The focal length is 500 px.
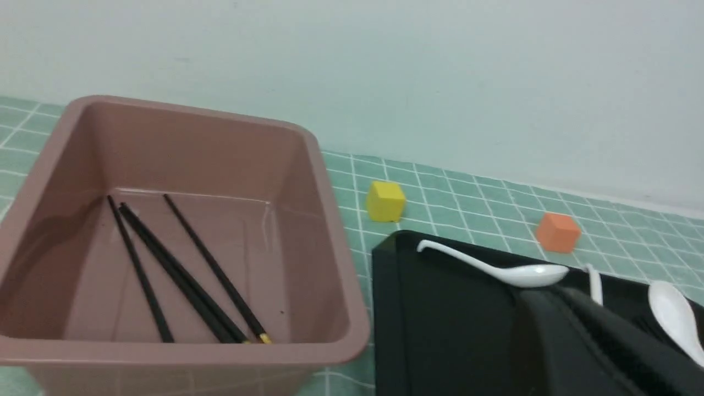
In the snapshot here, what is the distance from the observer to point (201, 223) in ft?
1.624

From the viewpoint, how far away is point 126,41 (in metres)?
0.580

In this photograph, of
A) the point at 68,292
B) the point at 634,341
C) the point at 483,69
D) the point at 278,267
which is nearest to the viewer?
the point at 634,341

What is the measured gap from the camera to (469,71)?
652mm

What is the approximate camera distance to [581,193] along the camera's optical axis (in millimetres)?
806

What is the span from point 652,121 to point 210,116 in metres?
0.631

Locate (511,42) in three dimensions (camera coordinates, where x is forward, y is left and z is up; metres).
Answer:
(0.633, -0.200, 0.206)

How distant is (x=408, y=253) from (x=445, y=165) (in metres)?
0.240

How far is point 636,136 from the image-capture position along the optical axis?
0.748 m

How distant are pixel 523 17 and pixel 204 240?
1.516 ft

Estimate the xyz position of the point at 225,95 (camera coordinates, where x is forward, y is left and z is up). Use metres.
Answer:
(0.635, 0.164, 0.139)

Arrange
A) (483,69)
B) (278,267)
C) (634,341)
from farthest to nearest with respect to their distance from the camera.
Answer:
1. (483,69)
2. (278,267)
3. (634,341)

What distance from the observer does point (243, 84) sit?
0.629 metres

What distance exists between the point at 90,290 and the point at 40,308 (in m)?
0.069

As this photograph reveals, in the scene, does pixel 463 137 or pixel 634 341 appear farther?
pixel 463 137

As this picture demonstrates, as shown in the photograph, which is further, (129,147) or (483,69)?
(483,69)

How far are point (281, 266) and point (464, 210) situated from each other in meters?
0.296

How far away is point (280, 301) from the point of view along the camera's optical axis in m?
0.442

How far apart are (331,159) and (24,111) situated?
36.4 cm

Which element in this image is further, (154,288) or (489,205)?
(489,205)

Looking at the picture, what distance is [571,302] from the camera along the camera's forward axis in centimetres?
10.8

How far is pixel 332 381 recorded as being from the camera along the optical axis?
1.265ft

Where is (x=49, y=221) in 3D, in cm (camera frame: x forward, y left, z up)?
(35.0, 21.3, -1.2)
